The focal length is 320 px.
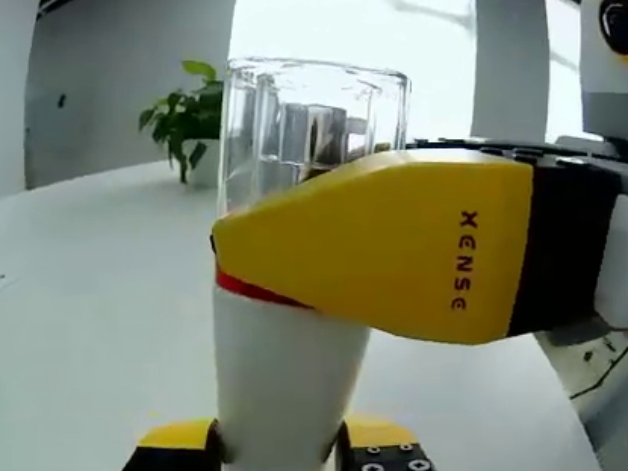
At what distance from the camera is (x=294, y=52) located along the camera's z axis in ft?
6.761

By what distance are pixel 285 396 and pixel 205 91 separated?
806 mm

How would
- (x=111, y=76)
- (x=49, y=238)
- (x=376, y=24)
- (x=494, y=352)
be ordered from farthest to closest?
1. (x=111, y=76)
2. (x=376, y=24)
3. (x=49, y=238)
4. (x=494, y=352)

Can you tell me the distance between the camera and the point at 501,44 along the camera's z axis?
176.0 centimetres

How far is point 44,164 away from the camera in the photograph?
2326mm

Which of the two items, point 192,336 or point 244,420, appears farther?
point 192,336

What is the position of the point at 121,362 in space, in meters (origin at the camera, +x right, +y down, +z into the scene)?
(-0.132, 0.086, 0.180)

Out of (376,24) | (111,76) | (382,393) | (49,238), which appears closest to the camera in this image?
(382,393)

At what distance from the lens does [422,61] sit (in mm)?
1961

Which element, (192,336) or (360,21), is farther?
(360,21)

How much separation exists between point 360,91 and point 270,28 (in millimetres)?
2506

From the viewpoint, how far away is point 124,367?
17.7cm

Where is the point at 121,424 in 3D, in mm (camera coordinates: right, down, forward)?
(-106, 104, 132)

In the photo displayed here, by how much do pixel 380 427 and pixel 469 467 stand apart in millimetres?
114

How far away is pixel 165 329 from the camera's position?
0.227 m

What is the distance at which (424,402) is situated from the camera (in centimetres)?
19.1

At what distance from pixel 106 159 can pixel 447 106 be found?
107.86 inches

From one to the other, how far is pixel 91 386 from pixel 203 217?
16.39 inches

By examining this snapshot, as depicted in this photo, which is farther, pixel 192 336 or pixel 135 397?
pixel 192 336

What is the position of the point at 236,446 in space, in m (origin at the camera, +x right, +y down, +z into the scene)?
(-0.022, 0.063, 0.080)

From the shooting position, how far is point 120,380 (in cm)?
16.4

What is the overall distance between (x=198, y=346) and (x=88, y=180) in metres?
0.944

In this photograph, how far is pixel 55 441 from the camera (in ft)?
0.339
